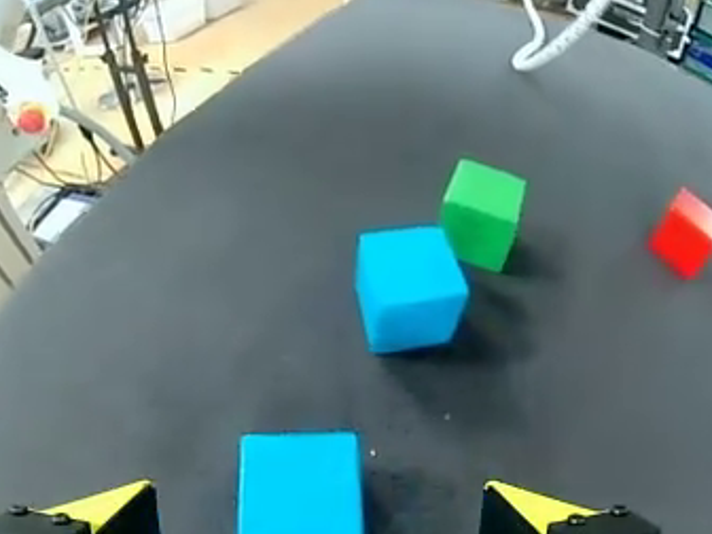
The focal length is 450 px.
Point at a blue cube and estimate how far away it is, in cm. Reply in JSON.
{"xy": [410, 278], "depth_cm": 13.8}
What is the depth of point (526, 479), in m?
0.131
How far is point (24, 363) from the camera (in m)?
0.156
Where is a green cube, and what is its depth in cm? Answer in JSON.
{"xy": [484, 198], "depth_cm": 16.0}
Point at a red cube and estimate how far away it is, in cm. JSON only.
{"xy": [687, 236], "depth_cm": 16.3}
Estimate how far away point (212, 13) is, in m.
2.388
